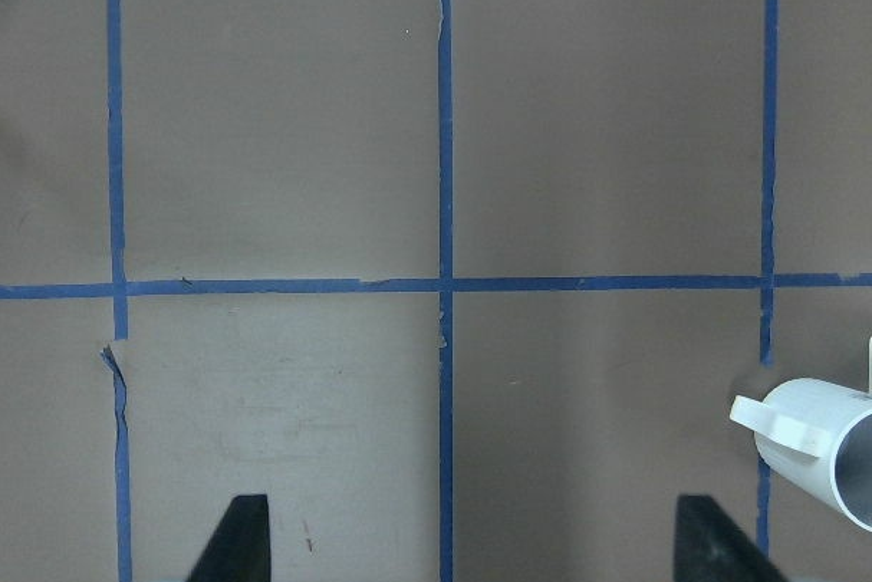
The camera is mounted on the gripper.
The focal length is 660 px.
Operator: Is the cup at (x=822, y=441) right of the gripper or left of it? Reply in plain English.
Robot: The lateral correction needed for the cup at (x=822, y=441) is to the right.
Operator: How far should the end effector advance along its axis to be level with the cup at (x=822, y=441)? Reply in plain English.
Robot: The approach depth from the fingertips to the cup at (x=822, y=441) is about 24.1cm.
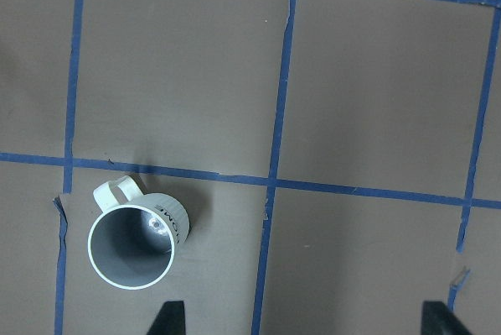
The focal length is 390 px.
Operator: Is the cup at (x=135, y=242) right of the gripper or left of it? Reply in plain English.
Robot: The lateral correction needed for the cup at (x=135, y=242) is to the left.
Operator: How far should the end effector advance along its axis to be level with the cup at (x=135, y=242)? Reply in plain English.
Robot: The approach depth from the fingertips to the cup at (x=135, y=242) is about 26.5cm.
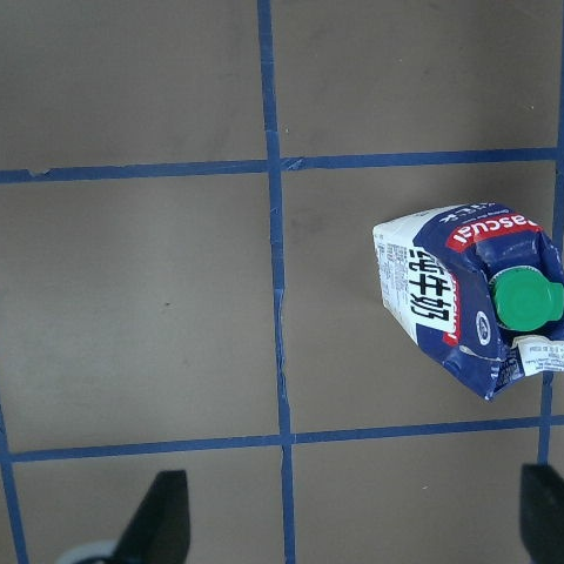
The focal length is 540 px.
Operator: Is the milk at (x=472, y=300) right of the gripper or left of it? Reply in plain English.
Robot: The lateral correction needed for the milk at (x=472, y=300) is to the right.
Operator: How far should the end effector advance along its axis to be level with the milk at (x=472, y=300)? Reply in plain English.
Robot: The approach depth from the fingertips to the milk at (x=472, y=300) is about 13.4cm.
